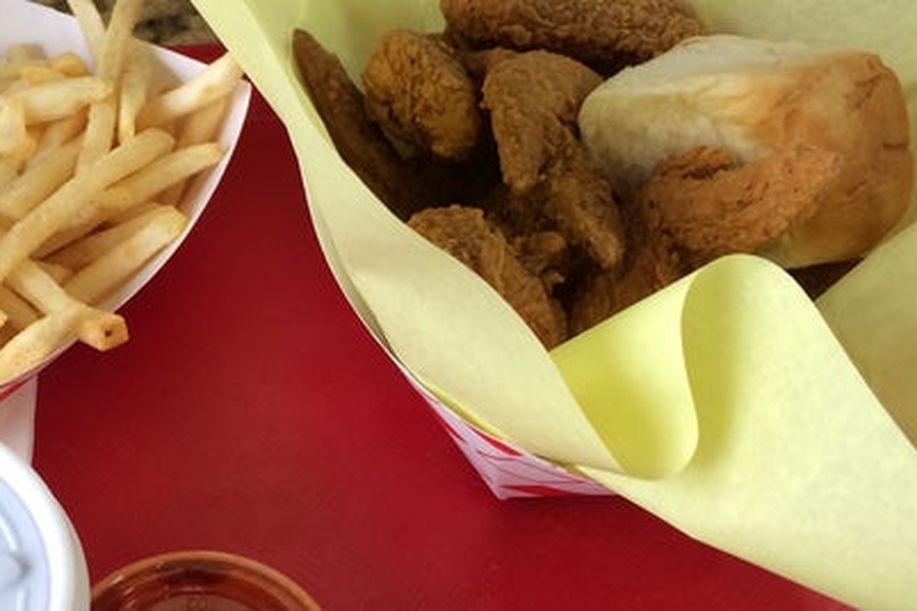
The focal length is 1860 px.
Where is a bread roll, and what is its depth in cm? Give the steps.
Location: (765, 124)
Endpoints: (598, 87), (911, 165)
Apparent span = sqrt((911 - 598)^2 + (165 - 87)^2) = 323 px
Actual span ≈ 7.0 cm
Depth = focal length * actual span / apparent span = 1860 * 7.0 / 323 = 40.3 cm
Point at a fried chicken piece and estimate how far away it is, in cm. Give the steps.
Location: (703, 220)
Endpoints: (569, 304), (826, 151)
Apparent span = sqrt((826 - 569)^2 + (304 - 151)^2) = 299 px
Actual span ≈ 6.3 cm
Depth = focal length * actual span / apparent span = 1860 * 6.3 / 299 = 39.2 cm
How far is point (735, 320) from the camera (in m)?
0.349
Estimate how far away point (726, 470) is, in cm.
34.5
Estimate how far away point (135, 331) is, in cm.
46.7
